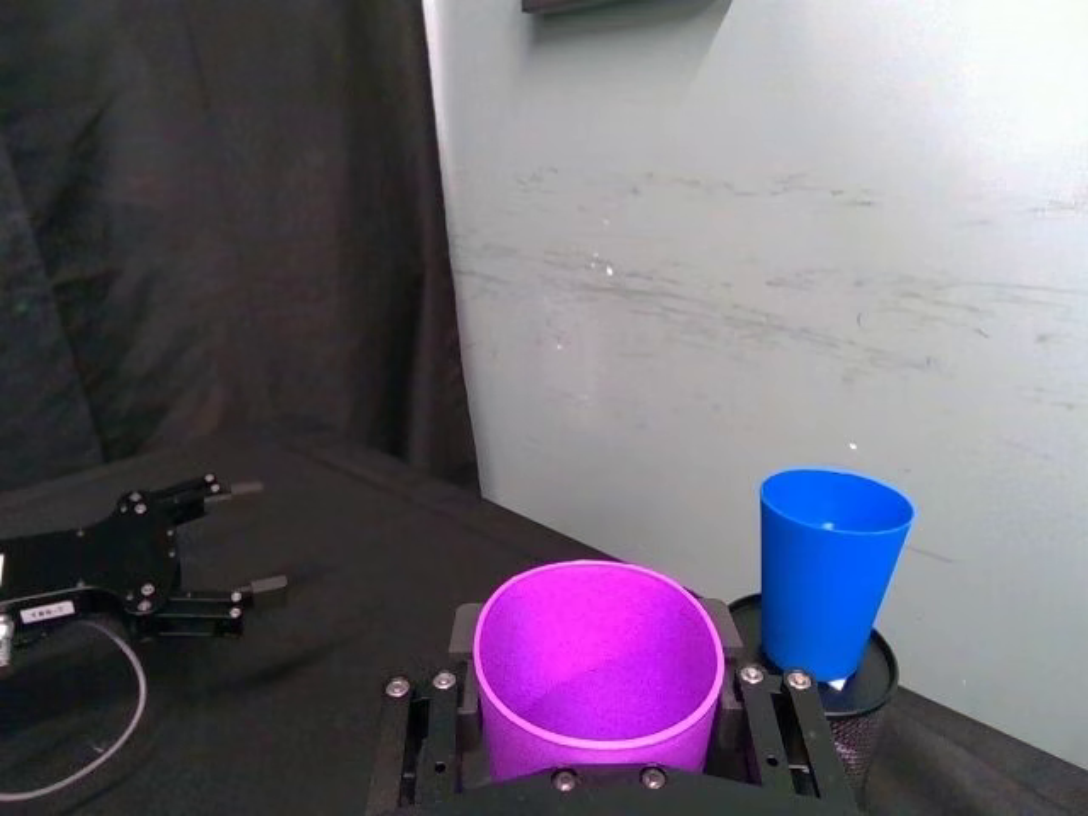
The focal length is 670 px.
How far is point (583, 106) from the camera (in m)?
0.797
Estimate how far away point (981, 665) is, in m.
0.652
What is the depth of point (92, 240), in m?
0.694
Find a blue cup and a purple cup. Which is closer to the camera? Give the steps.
Blue cup: pixel (832, 570), depth ~ 27.3 cm
Purple cup: pixel (595, 672), depth ~ 16.9 cm
Depths: 16.9 < 27.3
Answer: purple cup
